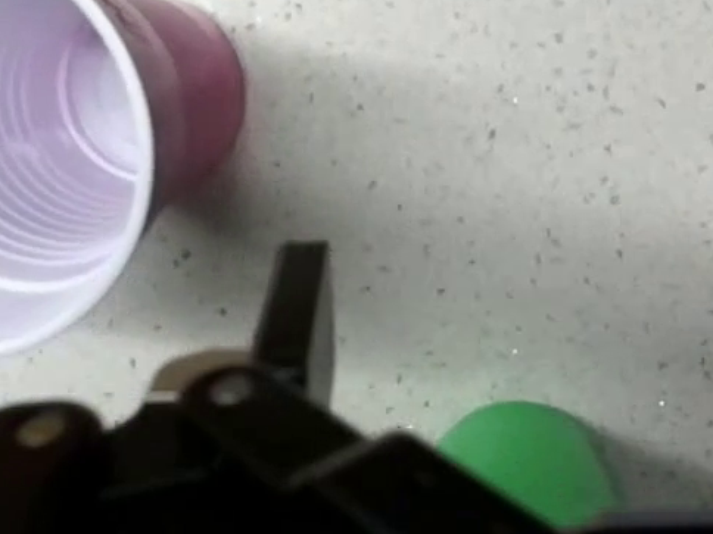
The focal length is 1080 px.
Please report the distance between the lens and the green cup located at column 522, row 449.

29.9 cm

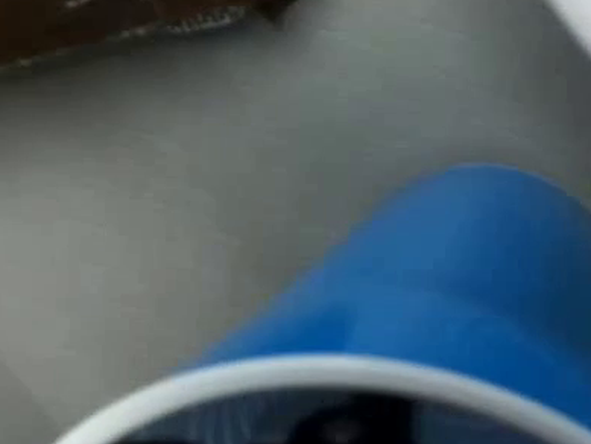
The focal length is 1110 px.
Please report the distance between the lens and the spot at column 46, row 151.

23.8 cm

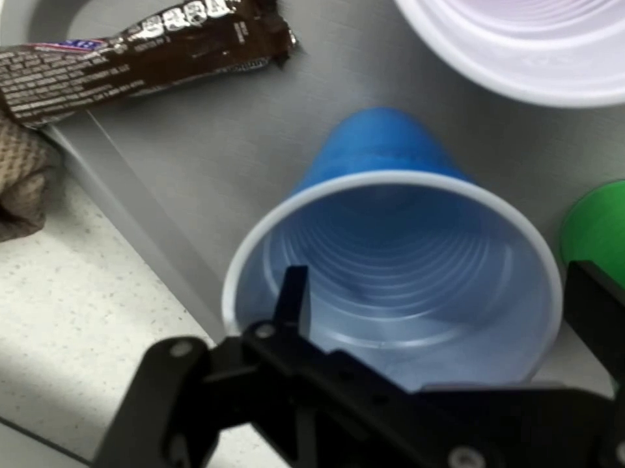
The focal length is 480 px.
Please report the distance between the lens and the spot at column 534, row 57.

11.5 cm

